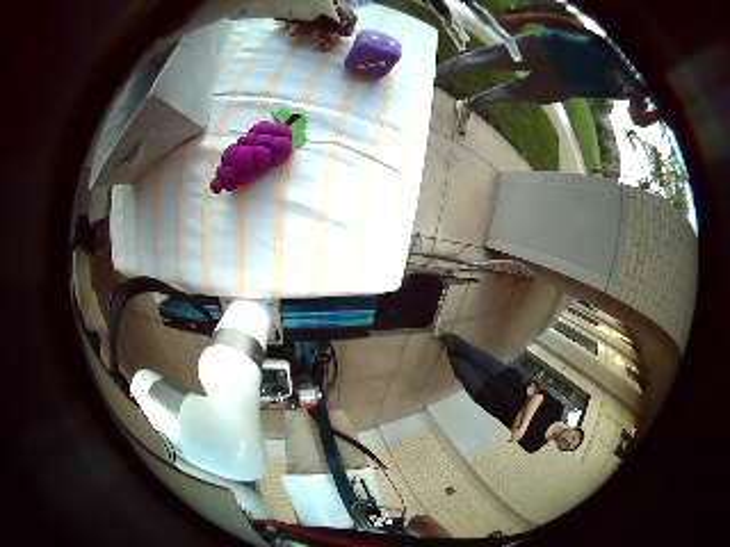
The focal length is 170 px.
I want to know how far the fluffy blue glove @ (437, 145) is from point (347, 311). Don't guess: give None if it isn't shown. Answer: None
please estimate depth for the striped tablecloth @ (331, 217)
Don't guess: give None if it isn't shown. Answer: 26.3 cm.
